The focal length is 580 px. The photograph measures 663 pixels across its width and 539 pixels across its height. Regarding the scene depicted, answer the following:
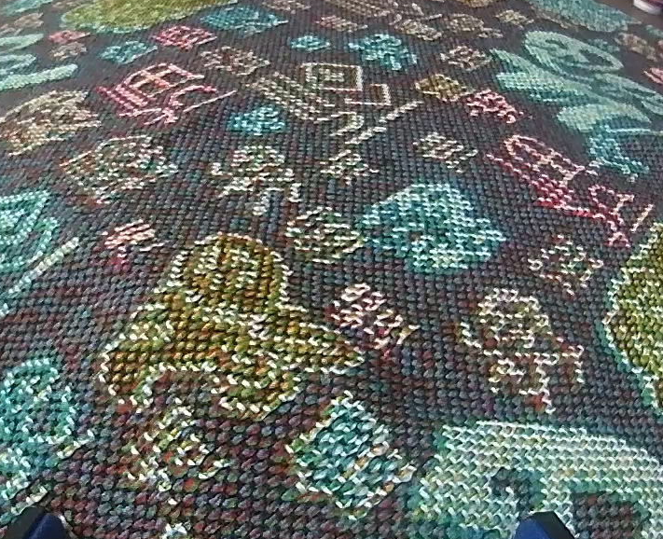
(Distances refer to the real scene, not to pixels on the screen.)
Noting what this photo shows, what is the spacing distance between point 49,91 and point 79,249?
0.398 feet

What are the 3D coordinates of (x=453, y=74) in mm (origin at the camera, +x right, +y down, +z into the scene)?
(57, -91, 253)

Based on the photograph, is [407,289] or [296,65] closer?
[407,289]

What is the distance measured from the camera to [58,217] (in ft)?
0.55

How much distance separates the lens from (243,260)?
15.5 cm

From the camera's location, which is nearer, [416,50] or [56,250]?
[56,250]

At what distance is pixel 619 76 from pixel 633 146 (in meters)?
0.08

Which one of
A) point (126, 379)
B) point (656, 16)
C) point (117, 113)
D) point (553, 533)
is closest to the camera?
point (553, 533)

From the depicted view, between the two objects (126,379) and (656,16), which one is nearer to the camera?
(126,379)

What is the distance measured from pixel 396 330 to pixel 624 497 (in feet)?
0.23

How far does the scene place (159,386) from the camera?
0.12m

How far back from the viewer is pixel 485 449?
11.8 cm

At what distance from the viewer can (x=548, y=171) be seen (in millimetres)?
200

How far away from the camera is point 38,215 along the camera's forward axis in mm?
168

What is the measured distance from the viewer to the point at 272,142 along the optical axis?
0.20 metres

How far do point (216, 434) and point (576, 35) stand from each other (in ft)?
1.08

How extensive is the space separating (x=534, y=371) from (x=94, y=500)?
0.11 m

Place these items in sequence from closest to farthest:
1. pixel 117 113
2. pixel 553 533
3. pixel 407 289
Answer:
pixel 553 533 < pixel 407 289 < pixel 117 113

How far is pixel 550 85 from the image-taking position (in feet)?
0.83

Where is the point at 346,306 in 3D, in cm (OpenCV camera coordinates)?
(0.4, 0.9, 14.6)

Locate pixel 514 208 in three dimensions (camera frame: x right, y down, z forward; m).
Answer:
(0.060, -0.021, 0.184)

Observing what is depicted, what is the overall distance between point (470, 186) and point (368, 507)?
0.12 metres

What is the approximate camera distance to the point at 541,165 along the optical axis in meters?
0.20
